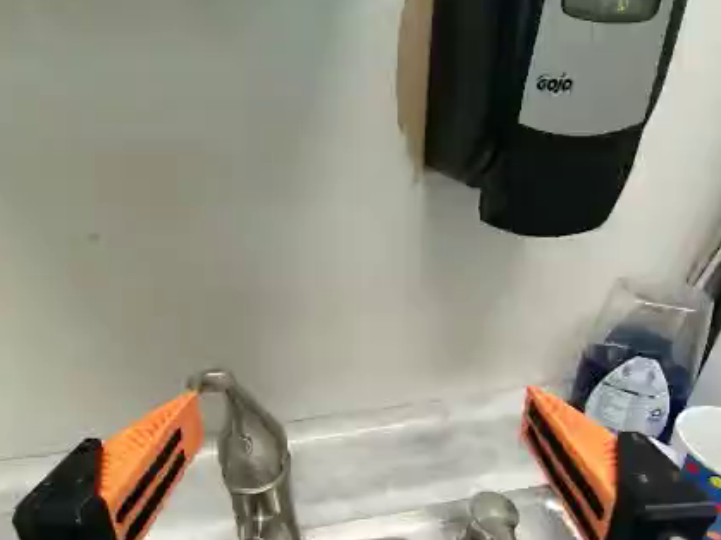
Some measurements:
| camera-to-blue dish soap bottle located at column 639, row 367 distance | 35.3 cm |
